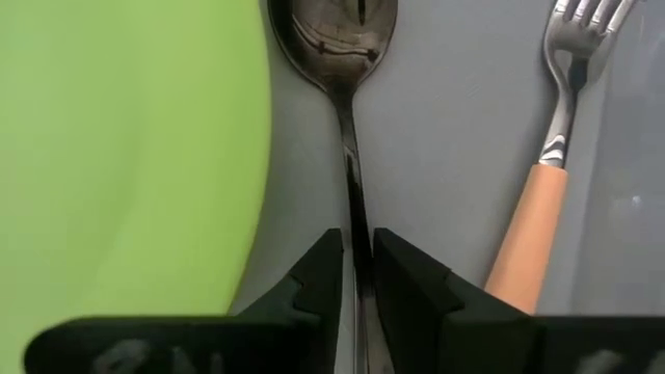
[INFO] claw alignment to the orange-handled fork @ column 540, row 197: Right: 5.6cm; up: 1.5cm
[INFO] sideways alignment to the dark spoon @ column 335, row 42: Left: 0.9cm
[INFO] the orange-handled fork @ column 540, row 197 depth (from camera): 10.5cm
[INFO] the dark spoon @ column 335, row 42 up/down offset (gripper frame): Up: 6.1cm
